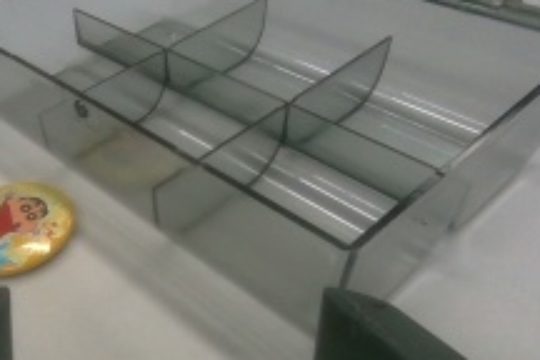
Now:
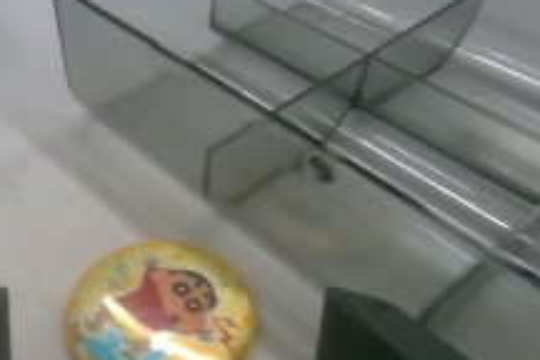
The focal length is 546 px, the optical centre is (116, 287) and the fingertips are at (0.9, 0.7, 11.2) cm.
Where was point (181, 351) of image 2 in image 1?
[19, 242]
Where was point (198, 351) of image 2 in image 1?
[30, 241]
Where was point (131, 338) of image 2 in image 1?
out of view
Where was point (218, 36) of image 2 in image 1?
[85, 50]
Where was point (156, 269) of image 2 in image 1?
[11, 198]
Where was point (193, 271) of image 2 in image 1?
[36, 197]
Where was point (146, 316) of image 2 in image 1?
[0, 225]
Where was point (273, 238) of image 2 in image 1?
[101, 178]
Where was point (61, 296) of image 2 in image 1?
out of view
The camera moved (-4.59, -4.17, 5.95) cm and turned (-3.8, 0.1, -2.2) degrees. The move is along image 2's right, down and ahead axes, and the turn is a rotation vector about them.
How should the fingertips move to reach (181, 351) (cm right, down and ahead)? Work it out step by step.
Match in image 1: (19, 242)
Lens distortion: small
Without the rotation = (19, 242) rotated by (3.8, -0.1, 2.2) degrees = (20, 202)
Shift in x = 20 - 181 = -161 px
Pixels from centre = 20 - 116 = -96 px
Depth = (focal length · move right - pixels from centre · move ahead) / shift = (546 · (-4.59) - (-96) · 5.95) / (-161) = (-2506.14 - (-571.2)) / (-161) = -1934.94 / (-161) = 12.0 cm
Right of the camera = (x - centre x) · depth / focal length = (181 - 116) · 12.0 / 546 = 1.4 cm
Down from the camera = (y - centre y) · depth / focal length = (351 - 287) · 12.0 / 546 = 1.4 cm
From the fingertips = (right, down, depth) - fingertips = (1.4, 1.4, 12.0) - (0.9, 0.7, 11.2) = (0.5, 0.7, 0.8) cm
Between the fingers? yes
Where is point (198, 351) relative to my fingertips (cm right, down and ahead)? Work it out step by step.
Match in image 1: (30, 241)
Lens distortion: small
Without the rotation = (30, 241) rotated by (3.8, -0.1, 2.2) degrees = (31, 201)
Shift in x = 31 - 198 = -167 px
Pixels from centre = 31 - 116 = -85 px
Depth = (focal length · move right - pixels from centre · move ahead) / shift = (546 · (-4.59) - (-85) · 5.95) / (-167) = (-2506.14 - (-505.75)) / (-167) = -2000.39 / (-167) = 12.0 cm
Right of the camera = (x - centre x) · depth / focal length = (198 - 116) · 12.0 / 546 = 1.8 cm
Down from the camera = (y - centre y) · depth / focal length = (351 - 287) · 12.0 / 546 = 1.4 cm
From the fingertips = (right, down, depth) - fingertips = (1.8, 1.4, 12.0) - (0.9, 0.7, 11.2) = (0.9, 0.7, 0.8) cm
Between the fingers? yes
